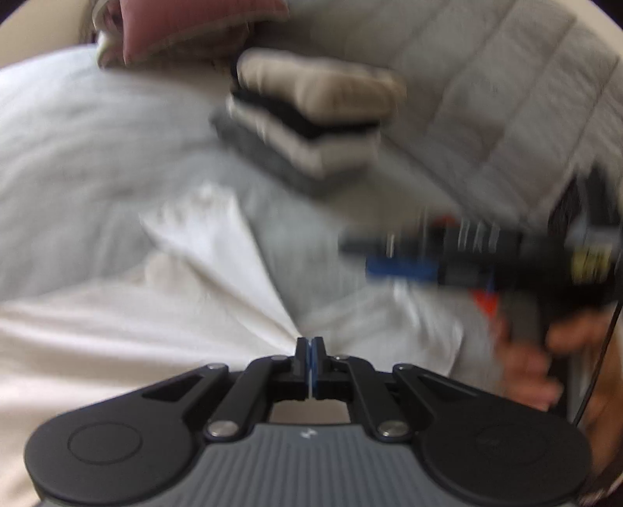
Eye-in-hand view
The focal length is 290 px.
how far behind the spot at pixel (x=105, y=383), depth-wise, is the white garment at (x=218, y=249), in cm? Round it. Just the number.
11
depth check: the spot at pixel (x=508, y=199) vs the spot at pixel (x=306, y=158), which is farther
spot at pixel (x=508, y=199)
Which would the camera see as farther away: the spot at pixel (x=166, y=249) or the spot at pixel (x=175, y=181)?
spot at pixel (x=175, y=181)
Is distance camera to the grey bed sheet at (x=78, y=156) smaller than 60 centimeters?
yes
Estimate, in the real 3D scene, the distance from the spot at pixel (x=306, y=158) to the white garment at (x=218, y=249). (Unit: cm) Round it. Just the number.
15
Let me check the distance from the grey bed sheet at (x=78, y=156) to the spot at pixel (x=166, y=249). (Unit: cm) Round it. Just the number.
21
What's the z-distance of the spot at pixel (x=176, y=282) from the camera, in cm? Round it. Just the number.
21
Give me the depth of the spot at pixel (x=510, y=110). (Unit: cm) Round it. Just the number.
40
